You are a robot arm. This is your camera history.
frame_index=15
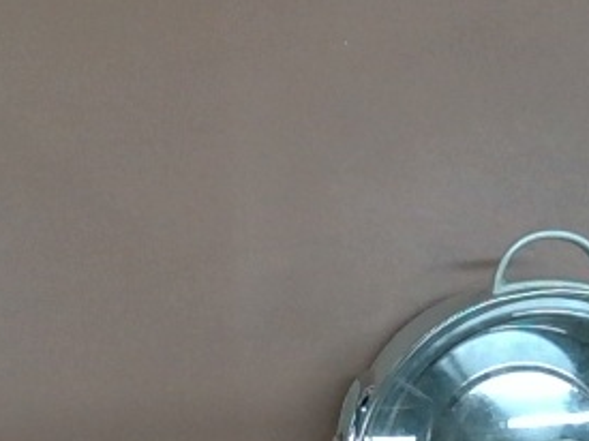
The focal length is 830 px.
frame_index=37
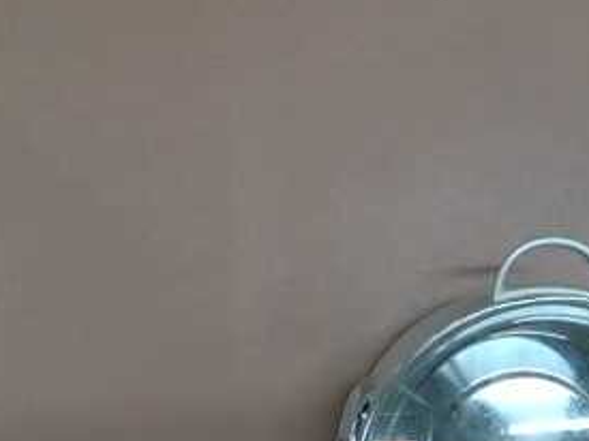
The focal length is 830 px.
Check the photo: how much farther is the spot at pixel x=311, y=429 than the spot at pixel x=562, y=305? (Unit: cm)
About 12.6cm further away.
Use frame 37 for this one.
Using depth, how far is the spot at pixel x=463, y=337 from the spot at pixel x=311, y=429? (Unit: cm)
Best guess: 17.7cm.
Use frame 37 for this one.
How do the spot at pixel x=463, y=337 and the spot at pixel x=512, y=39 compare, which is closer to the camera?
The spot at pixel x=463, y=337 is in front.
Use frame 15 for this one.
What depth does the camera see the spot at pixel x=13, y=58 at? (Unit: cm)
I'd estimate 66.7cm.
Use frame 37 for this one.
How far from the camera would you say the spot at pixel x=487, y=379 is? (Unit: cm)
Somewhere near 57.6cm.
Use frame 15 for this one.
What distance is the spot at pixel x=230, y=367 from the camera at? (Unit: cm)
62.8cm from the camera.
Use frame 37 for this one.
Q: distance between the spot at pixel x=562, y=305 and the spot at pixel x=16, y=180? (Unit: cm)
That's roughly 41.9cm.
